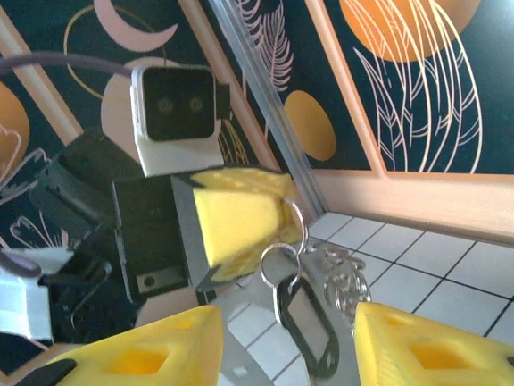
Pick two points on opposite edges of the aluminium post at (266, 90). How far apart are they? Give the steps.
True size ≈ 5.4 cm
Endpoints: (254, 97), (274, 87)
Size in the image = sqrt((274 - 254)^2 + (97 - 87)^2) = 22 px
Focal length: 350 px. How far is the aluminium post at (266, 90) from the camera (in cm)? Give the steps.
Distance from the camera = focal length * true size / size in the image = 350 * 5.4 / 22 = 85.9 cm
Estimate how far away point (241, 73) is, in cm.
84.7
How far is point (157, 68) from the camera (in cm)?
19.0
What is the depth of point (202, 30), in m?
0.792
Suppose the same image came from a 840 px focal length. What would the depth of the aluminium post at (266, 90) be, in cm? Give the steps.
Distance from the camera = focal length * true size / size in the image = 840 * 5.4 / 22 = 206.2 cm
